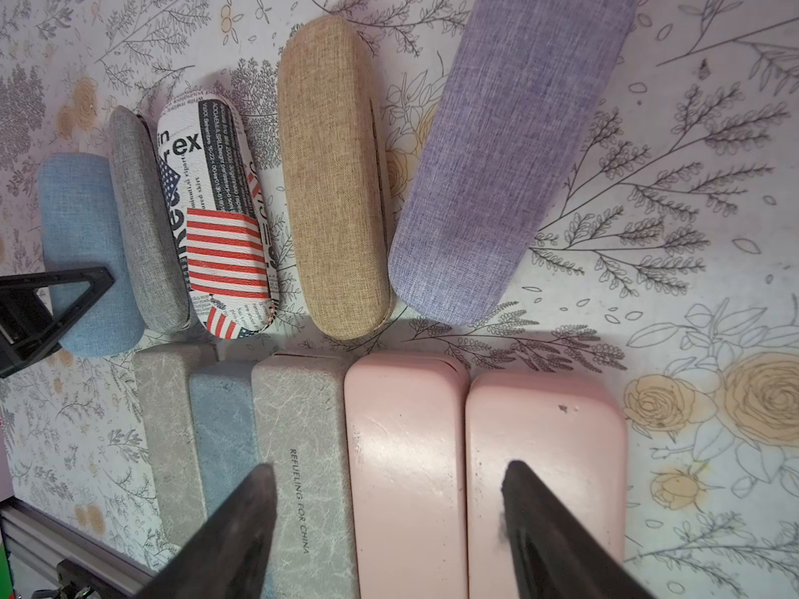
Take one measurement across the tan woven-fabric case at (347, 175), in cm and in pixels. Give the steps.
True span ≈ 6.0 cm
Edge pixels: (284, 183), (383, 172)
Span in the image = √((383 − 284)² + (183 − 172)²) = 100 px
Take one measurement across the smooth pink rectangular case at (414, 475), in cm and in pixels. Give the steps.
True span ≈ 6.8 cm
Edge pixels: (350, 475), (465, 475)
Span in the image = 465 − 350 = 115 px
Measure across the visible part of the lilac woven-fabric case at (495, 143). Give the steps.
True span ≈ 6.3 cm
Edge pixels: (435, 118), (567, 174)
Span in the image = √((567 − 435)² + (174 − 118)²) = 143 px
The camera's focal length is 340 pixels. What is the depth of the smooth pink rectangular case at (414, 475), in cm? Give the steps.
Depth = focal length × true span ÷ span in the image = 340 × 6.8 ÷ 115 = 20.1 cm
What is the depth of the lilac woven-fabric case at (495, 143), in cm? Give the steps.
Depth = focal length × true span ÷ span in the image = 340 × 6.3 ÷ 143 = 15.0 cm
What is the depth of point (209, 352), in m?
0.279
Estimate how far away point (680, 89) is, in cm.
14.6
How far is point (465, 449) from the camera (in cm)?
17.9
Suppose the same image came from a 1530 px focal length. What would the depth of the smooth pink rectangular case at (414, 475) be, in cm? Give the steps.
Depth = focal length × true span ÷ span in the image = 1530 × 6.8 ÷ 115 = 90.5 cm
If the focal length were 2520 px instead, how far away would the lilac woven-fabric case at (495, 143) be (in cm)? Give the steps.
Depth = focal length × true span ÷ span in the image = 2520 × 6.3 ÷ 143 = 111.0 cm
